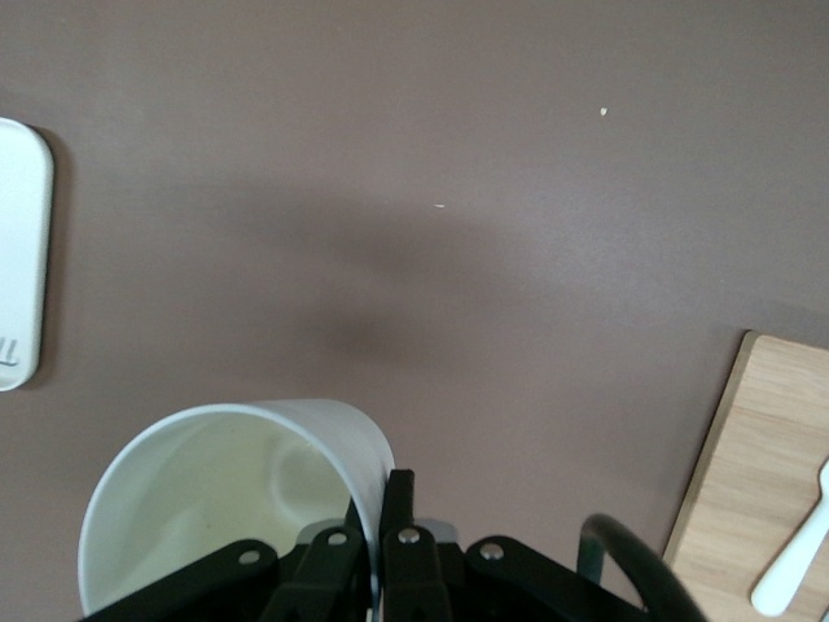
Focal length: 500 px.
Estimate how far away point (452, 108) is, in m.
0.35
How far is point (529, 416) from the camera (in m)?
0.37
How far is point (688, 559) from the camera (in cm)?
35.5
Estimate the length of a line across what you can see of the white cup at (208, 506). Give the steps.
True span ≈ 7.8 cm
Edges: (87, 509), (381, 504)
Span in pixels = √((381 − 87)² + (509 − 504)²) = 294 px
